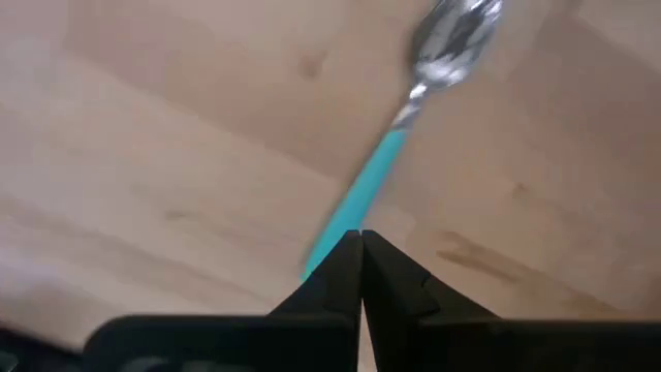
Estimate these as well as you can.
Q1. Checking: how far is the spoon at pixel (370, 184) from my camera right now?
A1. 21.2 centimetres

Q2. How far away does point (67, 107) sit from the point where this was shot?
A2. 19.3 centimetres

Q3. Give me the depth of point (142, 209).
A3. 21.3 centimetres

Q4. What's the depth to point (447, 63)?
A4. 19.1 centimetres

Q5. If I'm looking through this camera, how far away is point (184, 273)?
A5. 22.6 centimetres

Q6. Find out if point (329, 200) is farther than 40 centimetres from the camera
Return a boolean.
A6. false

